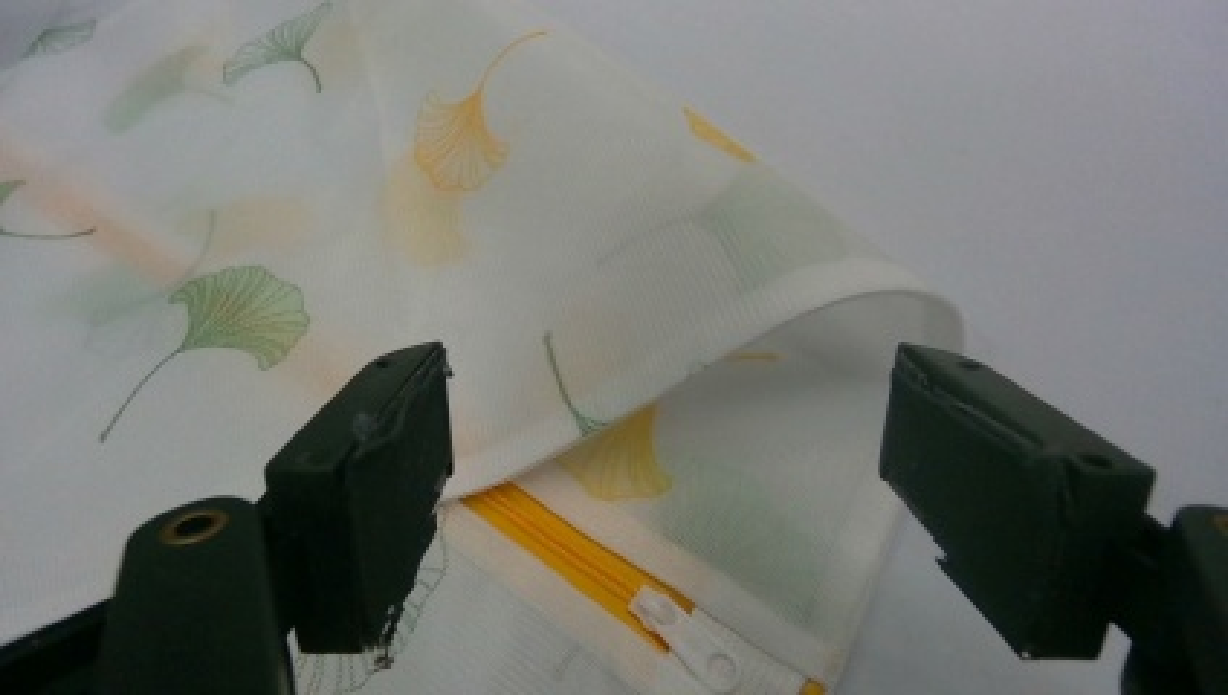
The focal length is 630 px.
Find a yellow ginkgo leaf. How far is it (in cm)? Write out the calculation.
Position in the image: (612, 461)
Edges: (603, 429), (638, 496)
Apparent size = √((638 - 603)² + (496 - 429)²) = 76 px
True size ≈ 1.9 cm
Depth = focal length × true size / apparent size = 630 × 1.9 / 76 = 15.8 cm
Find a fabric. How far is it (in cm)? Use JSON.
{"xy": [322, 183], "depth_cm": 21.9}
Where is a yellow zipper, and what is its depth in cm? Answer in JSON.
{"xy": [606, 577], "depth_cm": 13.8}
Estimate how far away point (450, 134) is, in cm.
21.6
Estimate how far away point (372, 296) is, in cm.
18.9
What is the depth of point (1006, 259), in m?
0.17
